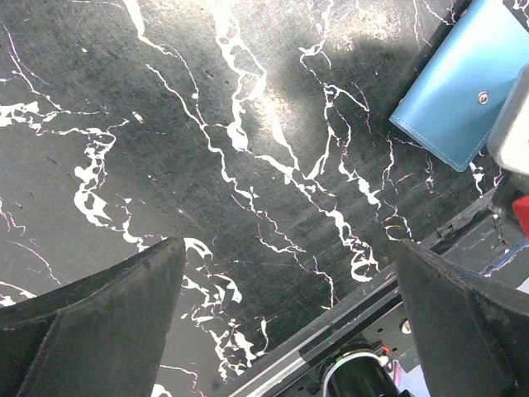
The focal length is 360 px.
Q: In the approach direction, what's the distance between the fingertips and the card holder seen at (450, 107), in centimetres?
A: About 13.4 centimetres, forward only.
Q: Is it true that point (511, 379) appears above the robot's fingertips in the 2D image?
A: No.
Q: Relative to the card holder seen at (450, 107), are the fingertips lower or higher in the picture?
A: In the picture, the fingertips appear lower than the card holder seen at (450, 107).
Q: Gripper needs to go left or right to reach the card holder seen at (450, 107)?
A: right
